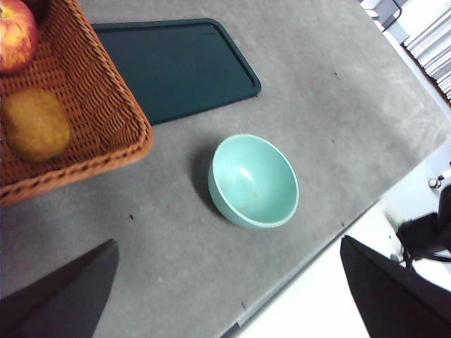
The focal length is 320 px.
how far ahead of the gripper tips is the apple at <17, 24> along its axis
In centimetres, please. 22.2 cm.
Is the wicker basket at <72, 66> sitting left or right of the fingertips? Left.
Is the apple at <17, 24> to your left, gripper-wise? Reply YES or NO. YES.
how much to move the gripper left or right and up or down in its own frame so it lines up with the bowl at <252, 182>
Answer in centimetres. Right: 2.8 cm, down: 9.7 cm.
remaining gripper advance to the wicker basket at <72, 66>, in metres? 0.279 m.
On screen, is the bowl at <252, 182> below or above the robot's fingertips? Above.
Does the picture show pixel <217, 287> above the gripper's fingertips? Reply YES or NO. NO.
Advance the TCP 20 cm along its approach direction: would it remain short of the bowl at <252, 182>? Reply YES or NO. YES.
